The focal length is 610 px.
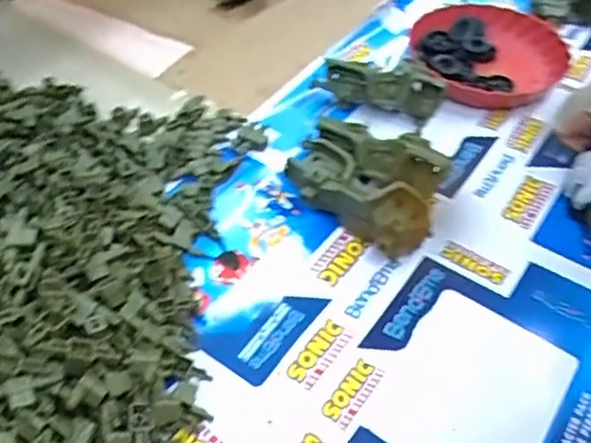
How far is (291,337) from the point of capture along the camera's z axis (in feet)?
2.062

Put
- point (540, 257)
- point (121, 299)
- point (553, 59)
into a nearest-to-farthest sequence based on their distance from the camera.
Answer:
1. point (121, 299)
2. point (540, 257)
3. point (553, 59)

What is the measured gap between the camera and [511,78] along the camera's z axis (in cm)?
96.1

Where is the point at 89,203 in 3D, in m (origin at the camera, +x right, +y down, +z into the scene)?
(-0.216, -0.019, 0.634)

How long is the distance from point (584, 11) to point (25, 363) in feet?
3.283

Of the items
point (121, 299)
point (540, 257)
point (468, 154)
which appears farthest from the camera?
point (468, 154)

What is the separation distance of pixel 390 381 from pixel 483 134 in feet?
1.351

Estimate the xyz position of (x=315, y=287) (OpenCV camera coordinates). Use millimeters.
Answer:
(23, 74, 677)

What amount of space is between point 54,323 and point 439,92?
580 mm

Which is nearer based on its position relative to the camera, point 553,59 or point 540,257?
point 540,257

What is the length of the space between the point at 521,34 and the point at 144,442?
2.681 feet

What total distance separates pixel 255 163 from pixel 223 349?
26.7cm

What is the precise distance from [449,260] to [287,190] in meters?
0.214

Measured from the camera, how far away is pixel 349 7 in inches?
41.33

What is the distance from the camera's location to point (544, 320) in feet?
2.146

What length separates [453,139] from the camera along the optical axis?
860mm

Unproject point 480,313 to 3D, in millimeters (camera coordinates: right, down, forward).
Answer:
(200, 99, 656)

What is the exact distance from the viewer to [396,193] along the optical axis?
2.207 ft

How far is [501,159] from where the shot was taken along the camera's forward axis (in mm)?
809

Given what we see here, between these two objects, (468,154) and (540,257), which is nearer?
(540,257)

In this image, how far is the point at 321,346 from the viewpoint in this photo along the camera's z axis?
24.40 inches

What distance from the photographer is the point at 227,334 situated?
2.055 ft

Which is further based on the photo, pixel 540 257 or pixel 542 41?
pixel 542 41
